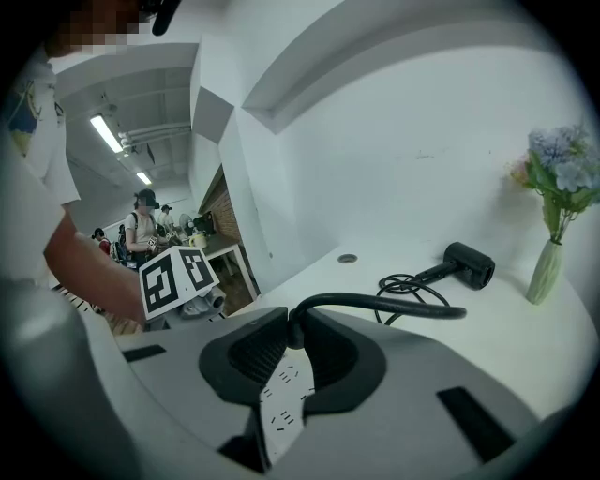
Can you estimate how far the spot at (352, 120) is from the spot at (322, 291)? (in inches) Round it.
~21 inches
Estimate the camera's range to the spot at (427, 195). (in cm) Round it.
About 31 centimeters from the camera.
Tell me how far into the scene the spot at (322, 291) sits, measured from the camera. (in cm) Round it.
It's roughly 35 centimeters from the lens.
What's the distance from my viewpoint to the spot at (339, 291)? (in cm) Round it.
About 33 centimeters from the camera.
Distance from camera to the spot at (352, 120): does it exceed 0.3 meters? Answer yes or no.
yes
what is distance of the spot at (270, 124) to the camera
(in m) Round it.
About 0.63 meters from the camera.
